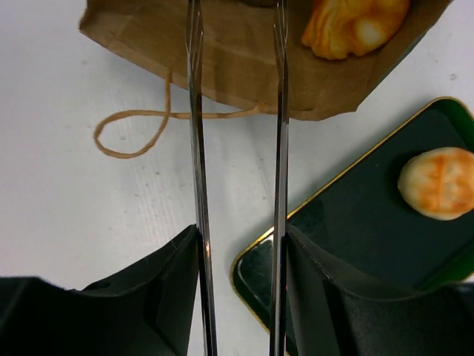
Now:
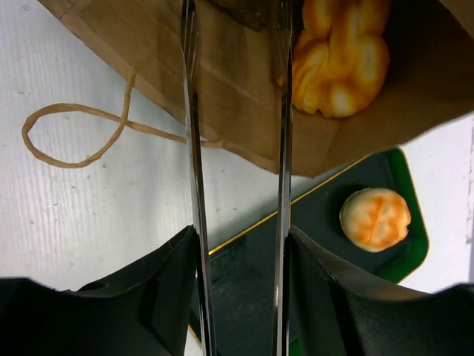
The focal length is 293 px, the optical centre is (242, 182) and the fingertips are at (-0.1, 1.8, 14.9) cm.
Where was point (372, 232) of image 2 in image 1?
[439, 196]
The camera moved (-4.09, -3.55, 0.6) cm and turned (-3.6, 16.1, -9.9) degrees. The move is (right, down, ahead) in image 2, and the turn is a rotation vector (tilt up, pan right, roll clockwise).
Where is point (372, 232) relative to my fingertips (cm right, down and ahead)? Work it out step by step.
Same point in image 1: (439, 196)
Lens distortion: small
Corrected for the turn = (439, 196) rotated by (3.6, -16.1, 9.9) degrees = (333, 200)
Disparity in x = 333 − 372 = -39 px
Pixels from centre = 333 − 242 = 91 px
Depth = (focal length × move right − pixels from centre × move ahead) ÷ disparity = (293 × (-4.09) − 91 × 0.6) ÷ (-39) = (-1198.37 − 54.6) ÷ (-39) = -1252.97 ÷ (-39) = 32.1 cm
Right of the camera ≈ 14.4 cm
Down from the camera ≈ 5.5 cm
Offset = (right, down, depth) − fingertips = (14.4, 5.5, 32.1) − (-0.1, 1.8, 14.9) = (14.5, 3.7, 17.2) cm
Between the fingers? no
